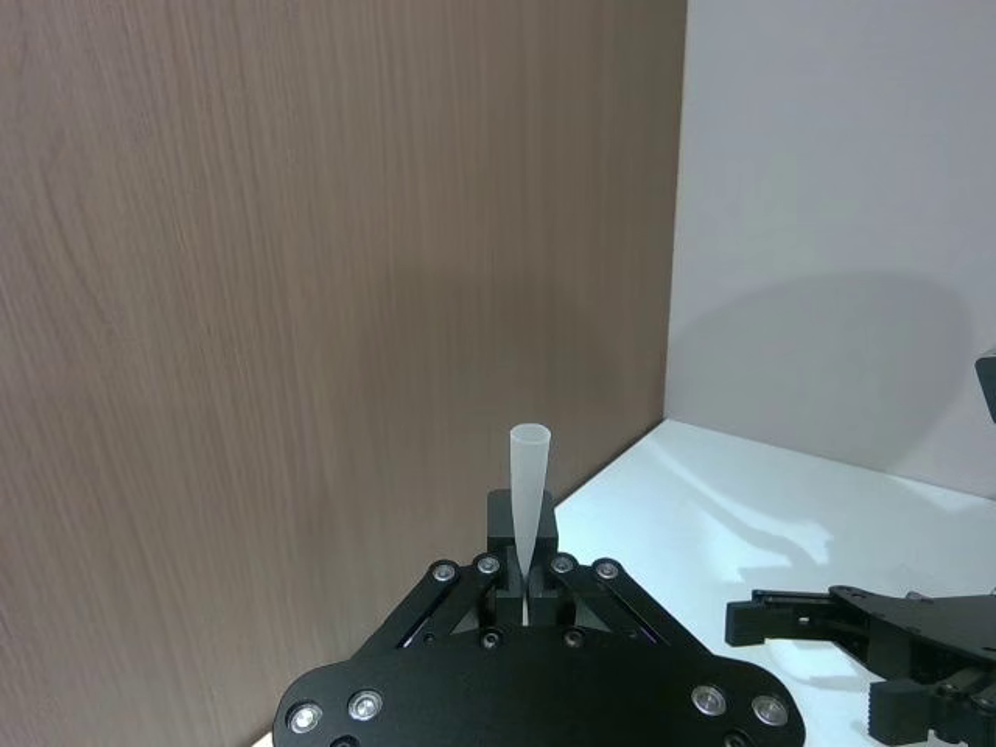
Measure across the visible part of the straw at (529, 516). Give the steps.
True span: about 3.7 cm
Edge pixels: (529, 424), (529, 567)
Apparent span = 567 - 424 = 143 px
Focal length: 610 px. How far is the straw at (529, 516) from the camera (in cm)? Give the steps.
Distance = focal length * true span / apparent span = 610 * 3.7 / 143 = 15.8 cm
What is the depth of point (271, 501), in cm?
38.7
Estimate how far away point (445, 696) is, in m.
0.13
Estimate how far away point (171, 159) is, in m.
0.30
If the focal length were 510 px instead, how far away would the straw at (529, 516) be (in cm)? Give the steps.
Distance = focal length * true span / apparent span = 510 * 3.7 / 143 = 13.2 cm
